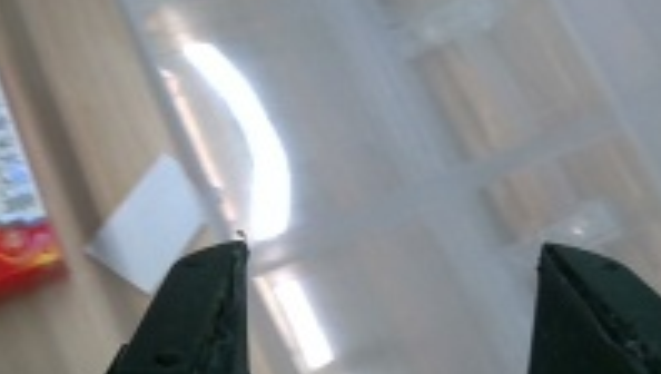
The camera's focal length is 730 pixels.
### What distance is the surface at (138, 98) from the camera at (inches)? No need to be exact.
12

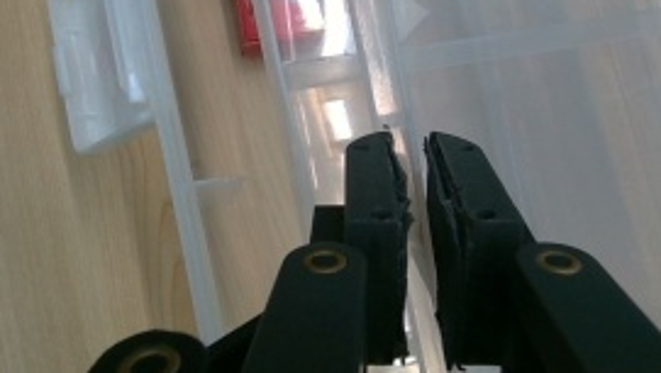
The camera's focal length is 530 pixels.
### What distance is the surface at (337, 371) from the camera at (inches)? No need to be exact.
2

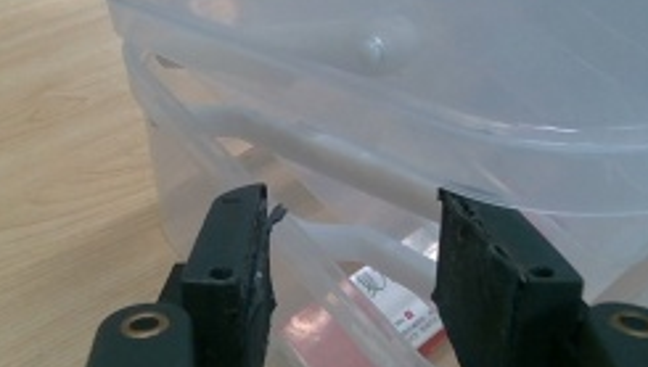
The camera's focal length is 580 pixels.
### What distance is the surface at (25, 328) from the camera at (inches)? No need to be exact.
9

